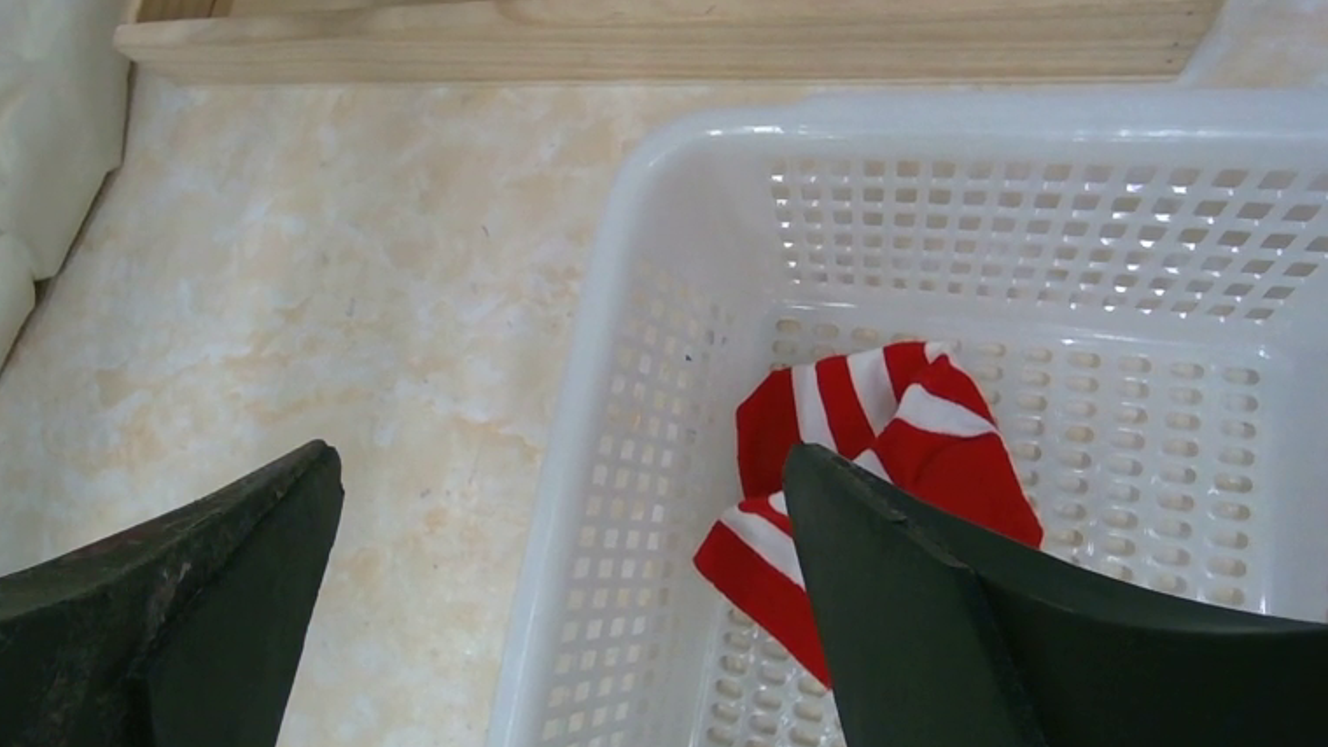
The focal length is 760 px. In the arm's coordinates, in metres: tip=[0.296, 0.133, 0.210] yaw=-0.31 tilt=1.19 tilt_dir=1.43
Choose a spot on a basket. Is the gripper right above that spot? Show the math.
Basket: at (1078, 231)
Spot straight below the gripper: (727, 512)
Error right in the picture ≈ 0.124 m
Error up in the picture ≈ 0.083 m
Picture right, in the arm's axes = (cos(yaw), sin(yaw)) = (cos(-0.31), sin(-0.31)) = (0.952, -0.305)
Picture up, in the arm's axes = (-sin(yaw), cos(yaw)) = (0.305, 0.952)
Move = error right × picture right + error up × picture up = 0.124 × (0.952, -0.305) + 0.083 × (0.305, 0.952) = (0.143, 0.041) m
Goal = tip + move = (0.296, 0.133) + (0.143, 0.041) = (0.439, 0.174) m
Distance to move = √(0.143² + 0.041²) = 0.149 m
Lined up (within 0.02 m)? 0.149 ≥ 0.02, so no
